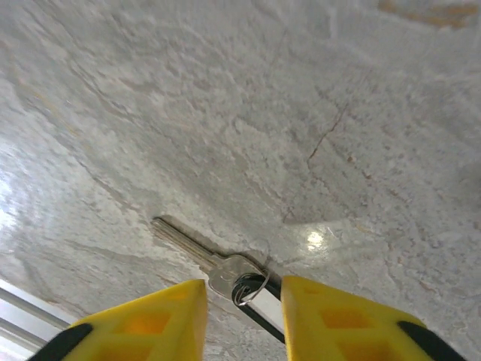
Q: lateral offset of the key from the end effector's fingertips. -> Left 0.3 in.
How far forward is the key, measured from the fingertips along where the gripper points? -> ~1.0 in.
